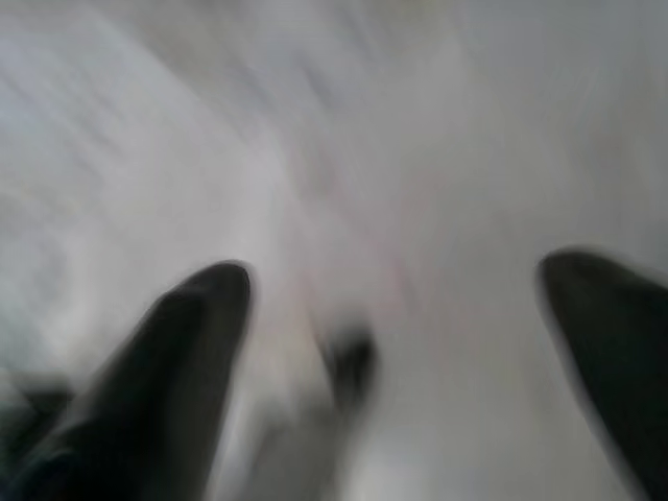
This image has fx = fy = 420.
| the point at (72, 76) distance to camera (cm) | 80.1 |
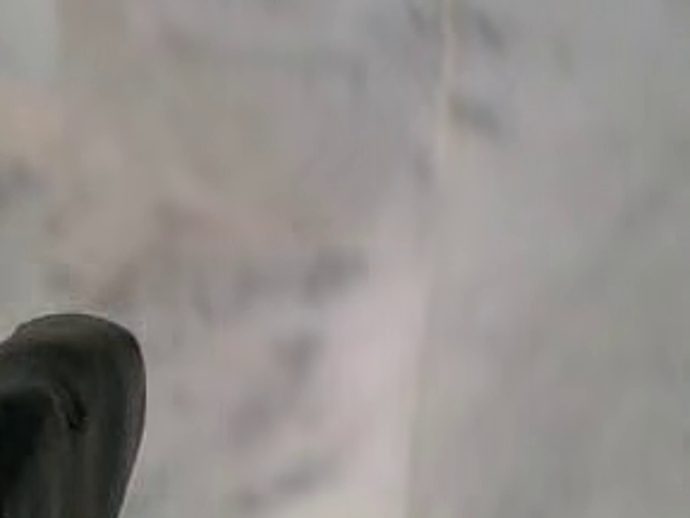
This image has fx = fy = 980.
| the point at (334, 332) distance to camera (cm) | 69.9 |
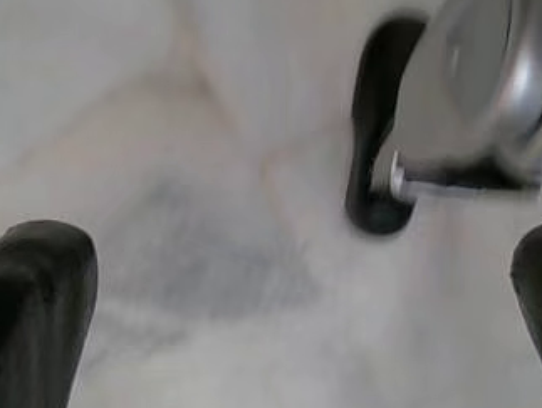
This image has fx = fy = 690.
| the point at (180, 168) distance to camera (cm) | 58.9 |
